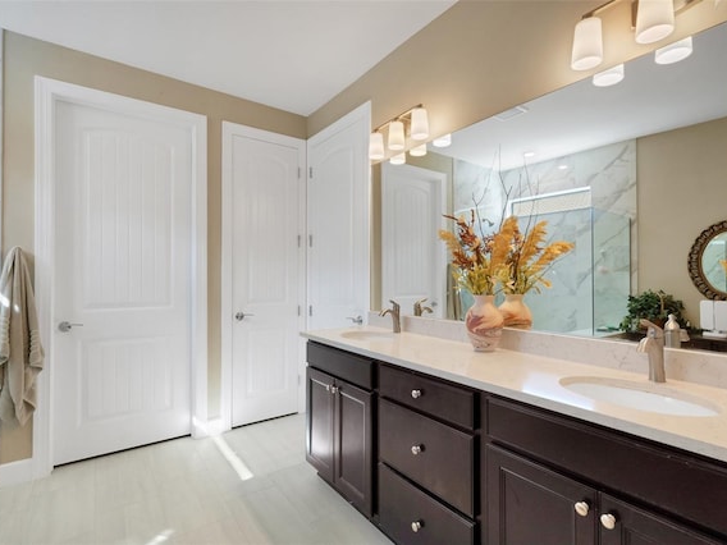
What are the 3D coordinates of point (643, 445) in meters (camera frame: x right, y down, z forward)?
(0.64, 0.40, 0.87)

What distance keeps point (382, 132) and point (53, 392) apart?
267 centimetres

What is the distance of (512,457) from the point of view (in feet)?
3.75

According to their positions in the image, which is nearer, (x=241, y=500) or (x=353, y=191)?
(x=241, y=500)

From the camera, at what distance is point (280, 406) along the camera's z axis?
327cm

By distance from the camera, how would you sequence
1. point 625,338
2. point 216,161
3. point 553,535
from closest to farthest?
point 553,535 → point 625,338 → point 216,161

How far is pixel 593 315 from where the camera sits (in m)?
1.46

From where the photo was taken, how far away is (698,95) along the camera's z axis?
47.6 inches

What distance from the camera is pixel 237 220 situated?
3.05 metres

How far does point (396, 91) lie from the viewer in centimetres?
245

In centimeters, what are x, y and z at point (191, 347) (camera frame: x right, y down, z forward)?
(-130, 56, 290)

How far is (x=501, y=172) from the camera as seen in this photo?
6.01 ft

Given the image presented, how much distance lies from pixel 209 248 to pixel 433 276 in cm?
174

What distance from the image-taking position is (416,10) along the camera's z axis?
2091 mm

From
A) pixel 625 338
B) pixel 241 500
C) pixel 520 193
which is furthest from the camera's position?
pixel 241 500

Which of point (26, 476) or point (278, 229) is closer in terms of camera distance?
point (26, 476)

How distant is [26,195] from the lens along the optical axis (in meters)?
2.31

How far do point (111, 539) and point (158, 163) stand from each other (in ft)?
7.46

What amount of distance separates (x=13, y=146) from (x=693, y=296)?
134 inches

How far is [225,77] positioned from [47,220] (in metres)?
1.49

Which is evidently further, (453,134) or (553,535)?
(453,134)

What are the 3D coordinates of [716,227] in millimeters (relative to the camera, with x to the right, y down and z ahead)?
(1092, -141, 1162)

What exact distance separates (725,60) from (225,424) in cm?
338
